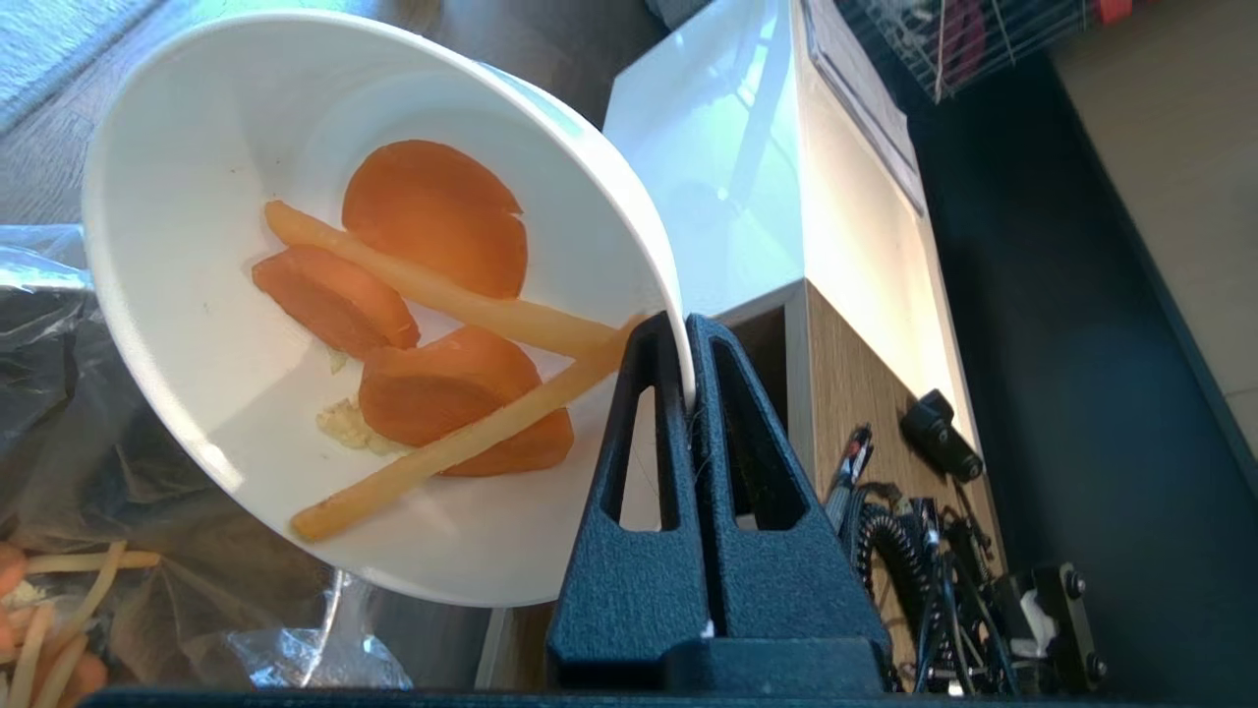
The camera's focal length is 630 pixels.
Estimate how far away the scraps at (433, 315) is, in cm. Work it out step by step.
True span ≈ 8.4 cm
Edge pixels: (380, 148), (484, 475)
Span in pixels = √((484 - 380)² + (475 - 148)²) = 343 px
Distance from the camera = focal length · true span / span in pixels = 630 · 8.4 / 343 = 15.4 cm
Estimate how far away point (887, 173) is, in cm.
76.4
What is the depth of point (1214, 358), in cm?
61.5
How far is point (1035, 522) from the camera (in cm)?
66.9
